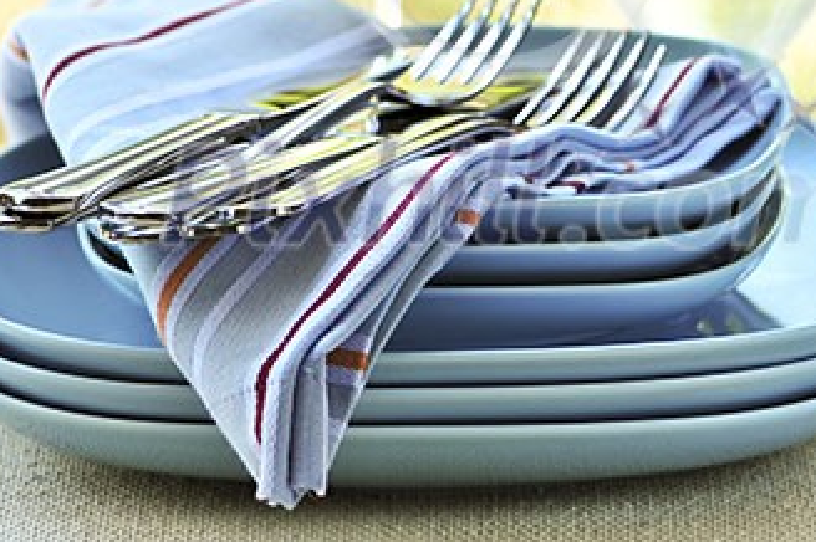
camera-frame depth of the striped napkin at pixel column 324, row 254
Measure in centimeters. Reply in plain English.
The distance from the camera to the striped napkin at pixel column 324, row 254 is 82.2 cm.
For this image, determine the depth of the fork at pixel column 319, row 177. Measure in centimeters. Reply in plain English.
The distance from the camera to the fork at pixel column 319, row 177 is 83.2 cm.
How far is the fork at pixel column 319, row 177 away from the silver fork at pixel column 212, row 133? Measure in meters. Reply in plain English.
The direct distance between the fork at pixel column 319, row 177 and the silver fork at pixel column 212, row 133 works out to 0.052 m.
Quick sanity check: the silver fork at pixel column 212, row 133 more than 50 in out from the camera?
No.
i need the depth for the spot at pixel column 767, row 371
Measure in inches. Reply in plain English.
The spot at pixel column 767, row 371 is at a depth of 32.5 in.
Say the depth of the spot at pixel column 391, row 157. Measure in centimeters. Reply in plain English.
The range from the camera to the spot at pixel column 391, row 157 is 85.0 cm.
